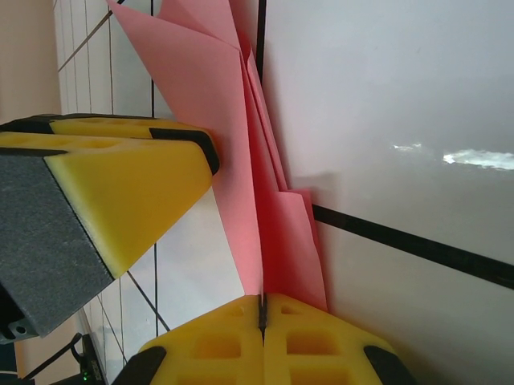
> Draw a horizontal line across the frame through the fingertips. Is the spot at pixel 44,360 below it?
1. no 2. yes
2.
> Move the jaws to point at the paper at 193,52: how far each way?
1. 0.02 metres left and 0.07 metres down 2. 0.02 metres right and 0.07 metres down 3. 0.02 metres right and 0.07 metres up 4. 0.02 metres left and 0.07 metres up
4.
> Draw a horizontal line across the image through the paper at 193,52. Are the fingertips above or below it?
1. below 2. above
1.
